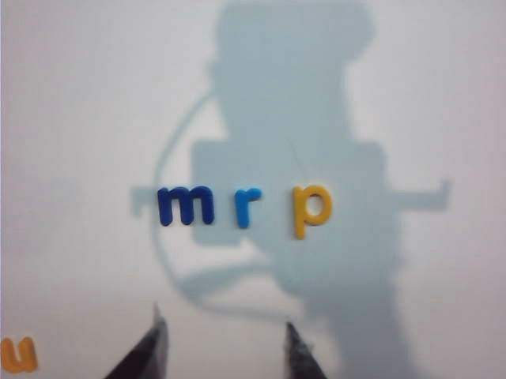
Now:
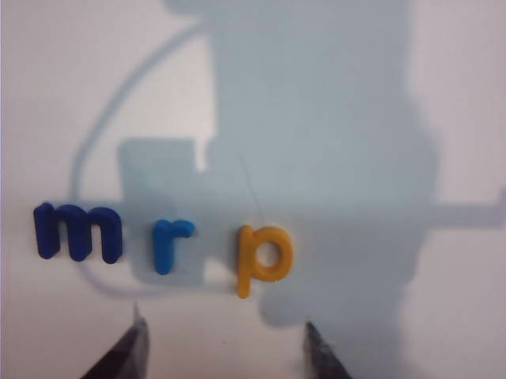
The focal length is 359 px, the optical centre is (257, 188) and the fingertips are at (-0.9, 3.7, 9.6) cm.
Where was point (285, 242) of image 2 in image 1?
[326, 192]
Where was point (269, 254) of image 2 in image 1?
[315, 204]
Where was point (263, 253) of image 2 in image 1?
[311, 203]
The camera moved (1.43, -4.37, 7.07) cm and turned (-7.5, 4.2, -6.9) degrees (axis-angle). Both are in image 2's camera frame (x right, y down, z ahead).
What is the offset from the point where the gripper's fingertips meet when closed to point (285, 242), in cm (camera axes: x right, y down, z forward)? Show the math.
Same point in image 1: (326, 192)
Lens distortion: small
With the camera's turn undone = (326, 192) rotated by (7.5, -4.2, 6.9) degrees = (301, 152)
Parallax in y = 152 - 242 = -90 px
Pixels from centre = 152 - 188 = -36 px
Depth = (focal length · move down - pixels from centre · move ahead) / parallax = (359 · (-4.37) - (-36) · 7.07) / (-90) = (-1568.83 - (-254.52)) / (-90) = -1314.31 / (-90) = 14.6 cm
Right of the camera = (x - centre x) · depth / focal length = (285 - 257) · 14.6 / 359 = 1.1 cm
Down from the camera = (y - centre y) · depth / focal length = (242 - 188) · 14.6 / 359 = 2.2 cm
From the fingertips = (right, down, depth) - fingertips = (1.1, 2.2, 14.6) - (-0.9, 3.7, 9.6) = (2.0, -1.5, 5.0) cm
If I closed now, would that point be between the fingertips? no
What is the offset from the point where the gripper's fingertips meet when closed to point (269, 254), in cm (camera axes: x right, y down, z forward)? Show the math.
Same point in image 1: (315, 204)
Lens distortion: small
With the camera's turn undone = (315, 204) rotated by (7.5, -4.2, 6.9) degrees = (289, 162)
Parallax in y = 162 - 254 = -92 px
Pixels from centre = 162 - 188 = -26 px
Depth = (focal length · move down - pixels from centre · move ahead) / parallax = (359 · (-4.37) - (-26) · 7.07) / (-92) = (-1568.83 - (-183.82)) / (-92) = -1385.01 / (-92) = 15.1 cm
Right of the camera = (x - centre x) · depth / focal length = (269 - 257) · 15.1 / 359 = 0.5 cm
Down from the camera = (y - centre y) · depth / focal length = (254 - 188) · 15.1 / 359 = 2.8 cm
From the fingertips = (right, down, depth) - fingertips = (0.5, 2.8, 15.1) - (-0.9, 3.7, 9.6) = (1.4, -0.9, 5.5) cm
If I closed now, would that point be between the fingertips? no
